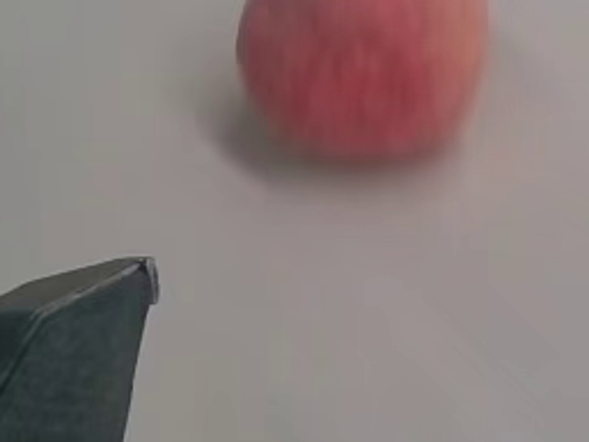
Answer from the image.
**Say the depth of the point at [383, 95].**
about 8.5 inches

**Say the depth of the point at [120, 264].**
about 4.2 inches

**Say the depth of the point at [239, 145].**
about 9.7 inches

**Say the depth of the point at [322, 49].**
about 8.4 inches

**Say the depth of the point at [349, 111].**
about 8.6 inches

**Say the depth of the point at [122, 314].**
about 3.8 inches

